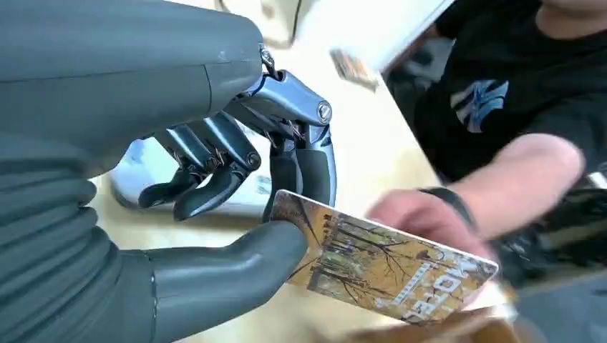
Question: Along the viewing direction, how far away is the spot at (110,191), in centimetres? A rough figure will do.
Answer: 24 centimetres, roughly.

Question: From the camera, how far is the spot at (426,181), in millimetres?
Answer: That's 497 millimetres.

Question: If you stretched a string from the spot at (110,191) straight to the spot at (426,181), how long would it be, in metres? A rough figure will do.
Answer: I get 0.43 metres.

